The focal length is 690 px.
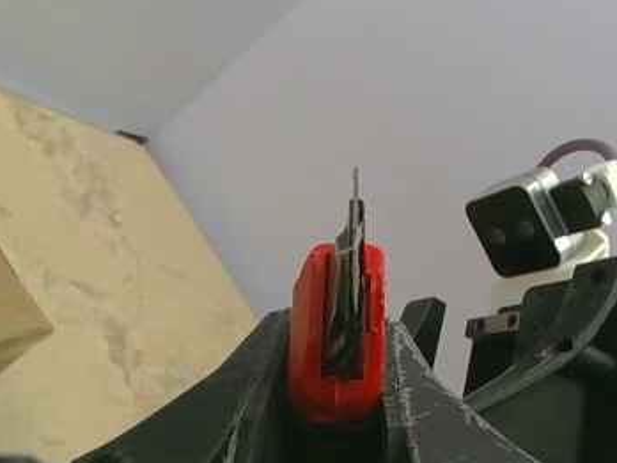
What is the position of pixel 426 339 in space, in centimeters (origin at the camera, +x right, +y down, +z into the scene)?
(5.2, 4.8, 30.3)

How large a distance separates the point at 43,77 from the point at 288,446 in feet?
2.524

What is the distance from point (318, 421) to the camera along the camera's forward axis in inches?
4.41

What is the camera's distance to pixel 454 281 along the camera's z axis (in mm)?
818

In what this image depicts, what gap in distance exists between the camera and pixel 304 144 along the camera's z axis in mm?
920

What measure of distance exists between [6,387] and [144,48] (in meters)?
0.509

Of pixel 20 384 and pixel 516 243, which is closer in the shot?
pixel 516 243

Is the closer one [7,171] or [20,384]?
[20,384]

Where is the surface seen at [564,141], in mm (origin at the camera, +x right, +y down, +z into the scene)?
(303, -107, 792)

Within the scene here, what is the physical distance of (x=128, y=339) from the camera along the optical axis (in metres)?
0.613

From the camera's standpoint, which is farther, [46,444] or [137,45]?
[137,45]

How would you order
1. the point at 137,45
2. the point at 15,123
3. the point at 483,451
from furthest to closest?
the point at 137,45 > the point at 15,123 > the point at 483,451

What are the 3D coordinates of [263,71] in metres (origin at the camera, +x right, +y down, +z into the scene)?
(-0.061, -0.220, 0.961)

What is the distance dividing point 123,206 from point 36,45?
192mm

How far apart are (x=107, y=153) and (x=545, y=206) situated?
0.658m

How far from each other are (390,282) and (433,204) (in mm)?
109

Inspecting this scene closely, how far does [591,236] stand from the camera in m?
0.295

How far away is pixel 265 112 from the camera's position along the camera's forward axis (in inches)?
37.41

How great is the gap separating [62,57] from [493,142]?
506mm

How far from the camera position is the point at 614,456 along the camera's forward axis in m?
0.210

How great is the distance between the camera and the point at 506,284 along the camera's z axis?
0.317m

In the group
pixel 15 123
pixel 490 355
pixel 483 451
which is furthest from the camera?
pixel 15 123

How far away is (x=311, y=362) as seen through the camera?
0.365 feet
